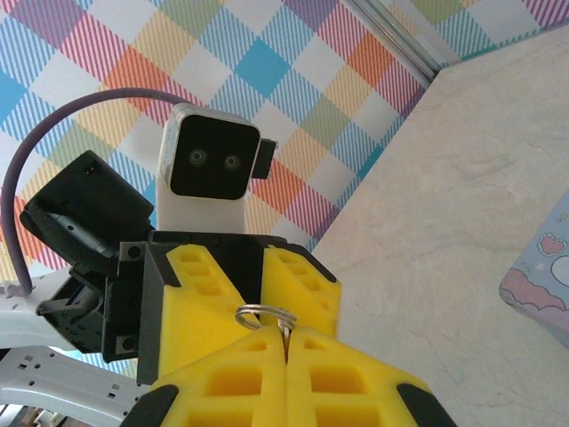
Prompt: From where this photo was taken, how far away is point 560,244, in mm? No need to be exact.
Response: In camera coordinates, point 560,244 has a depth of 235 millimeters.

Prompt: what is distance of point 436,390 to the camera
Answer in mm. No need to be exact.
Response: Point 436,390 appears at a camera distance of 326 millimeters.

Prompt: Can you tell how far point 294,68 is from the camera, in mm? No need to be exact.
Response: From the viewpoint of this photo, point 294,68 is 737 millimeters away.

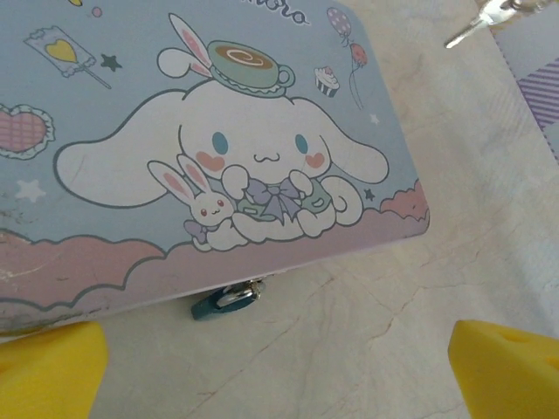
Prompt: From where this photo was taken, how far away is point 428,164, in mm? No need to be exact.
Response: In camera coordinates, point 428,164 has a depth of 314 millimeters.

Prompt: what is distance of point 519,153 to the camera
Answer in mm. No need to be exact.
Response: Point 519,153 appears at a camera distance of 432 millimeters.

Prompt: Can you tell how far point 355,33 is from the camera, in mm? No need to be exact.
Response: From the viewpoint of this photo, point 355,33 is 174 millimeters away.

